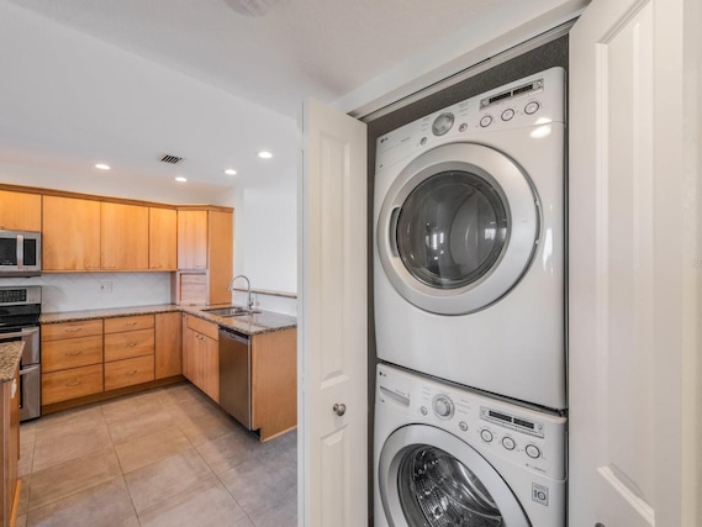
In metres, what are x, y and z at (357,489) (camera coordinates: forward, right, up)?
(1.30, 0.02, -0.97)

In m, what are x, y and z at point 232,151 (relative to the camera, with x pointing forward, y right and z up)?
(2.55, -1.02, 0.96)

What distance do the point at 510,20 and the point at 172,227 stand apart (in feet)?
13.0

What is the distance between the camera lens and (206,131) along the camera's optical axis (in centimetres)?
214

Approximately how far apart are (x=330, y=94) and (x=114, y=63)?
99 cm

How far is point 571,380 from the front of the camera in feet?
2.64

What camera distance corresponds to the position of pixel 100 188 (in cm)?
342

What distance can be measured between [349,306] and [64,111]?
6.97ft

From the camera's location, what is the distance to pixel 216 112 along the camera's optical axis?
1.87 meters

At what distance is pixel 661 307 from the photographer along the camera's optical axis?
1.73 feet

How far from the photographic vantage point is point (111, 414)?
111 inches

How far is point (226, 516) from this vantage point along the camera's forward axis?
1690 mm

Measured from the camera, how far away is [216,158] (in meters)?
2.73

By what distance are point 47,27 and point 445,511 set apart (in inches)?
93.3

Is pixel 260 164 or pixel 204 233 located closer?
pixel 260 164

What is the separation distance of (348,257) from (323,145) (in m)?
0.45

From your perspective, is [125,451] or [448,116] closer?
[448,116]

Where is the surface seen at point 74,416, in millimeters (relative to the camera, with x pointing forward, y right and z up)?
(2747, -2579, -1426)

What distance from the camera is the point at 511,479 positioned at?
905mm

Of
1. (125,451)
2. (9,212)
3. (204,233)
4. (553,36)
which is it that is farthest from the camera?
(204,233)

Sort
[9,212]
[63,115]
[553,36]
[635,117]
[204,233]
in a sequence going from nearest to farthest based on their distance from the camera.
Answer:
1. [635,117]
2. [553,36]
3. [63,115]
4. [9,212]
5. [204,233]

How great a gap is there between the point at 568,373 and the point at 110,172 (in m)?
4.25

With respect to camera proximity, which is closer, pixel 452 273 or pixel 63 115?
pixel 452 273
